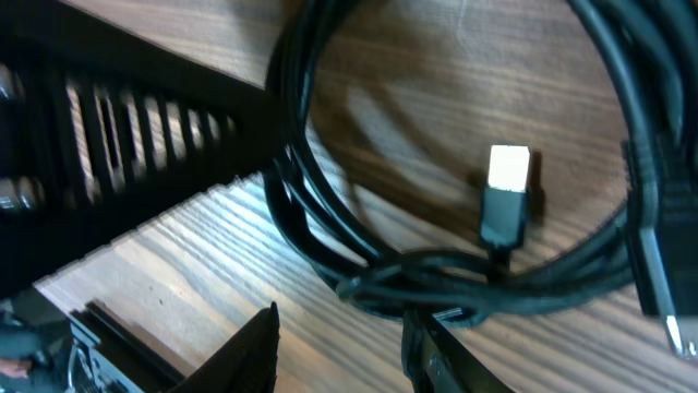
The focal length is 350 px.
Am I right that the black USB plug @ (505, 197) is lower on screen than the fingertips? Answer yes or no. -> No.
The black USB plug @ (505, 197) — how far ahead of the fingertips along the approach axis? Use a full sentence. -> Counting only the direction the gripper points, the black USB plug @ (505, 197) is ahead of the jaw tips by 1.2 in.
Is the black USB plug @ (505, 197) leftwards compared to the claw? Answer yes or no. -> no
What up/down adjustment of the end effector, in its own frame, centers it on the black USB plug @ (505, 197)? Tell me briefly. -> Move the gripper 1.0 in up.
